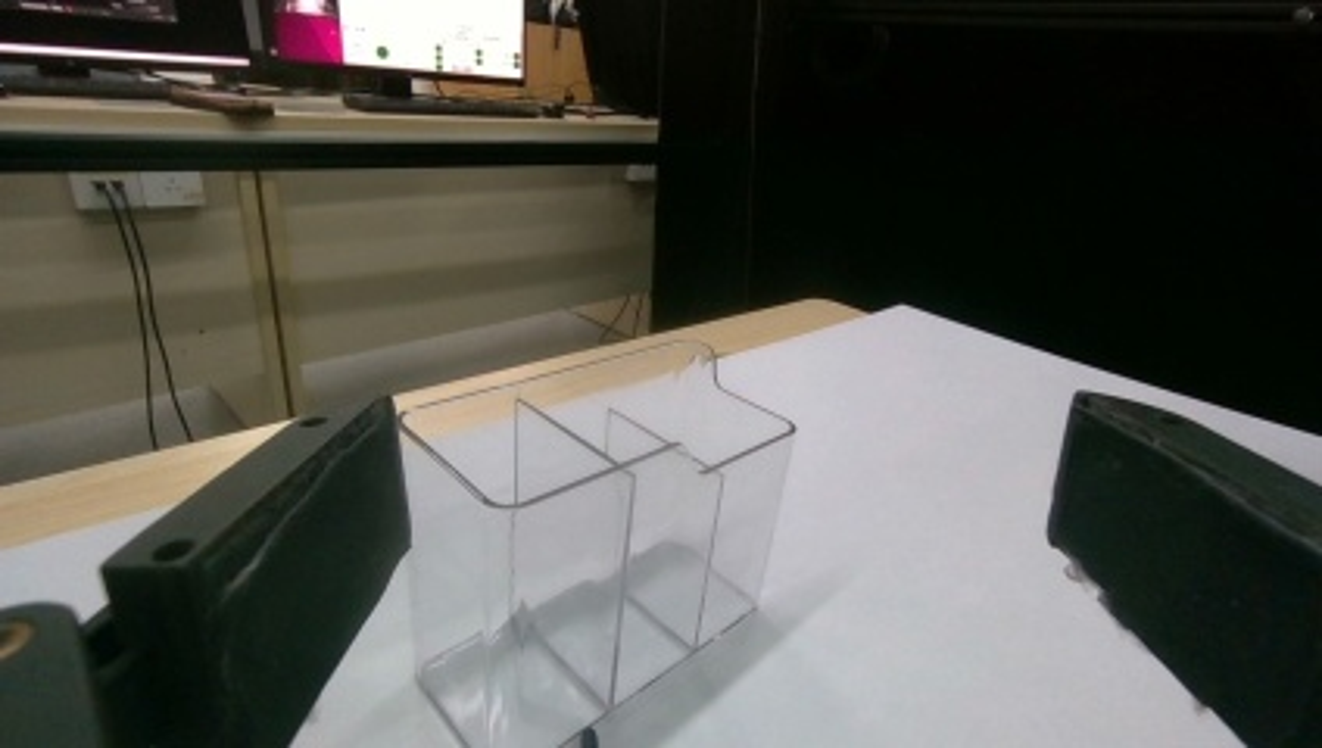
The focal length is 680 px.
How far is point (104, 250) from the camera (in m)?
1.09
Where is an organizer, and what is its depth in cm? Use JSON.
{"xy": [603, 540], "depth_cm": 19.1}
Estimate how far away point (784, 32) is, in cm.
144.3
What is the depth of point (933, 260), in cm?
140.3
